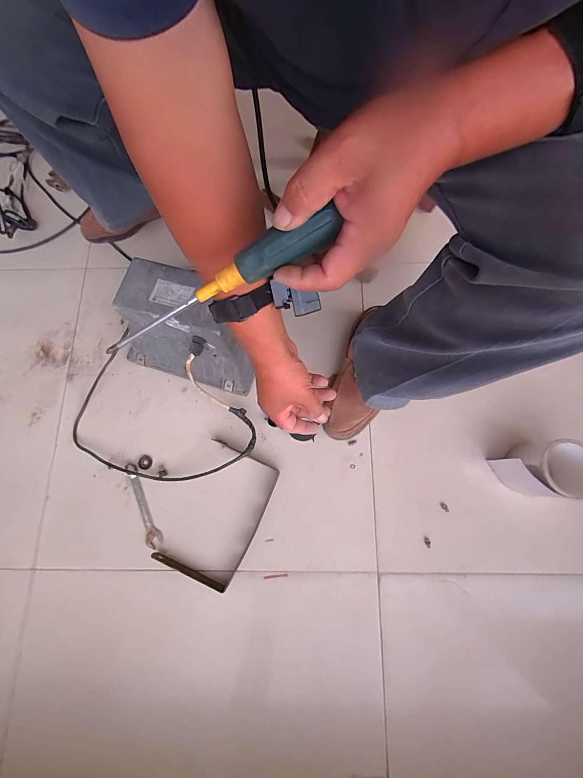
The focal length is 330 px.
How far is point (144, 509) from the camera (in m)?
0.60
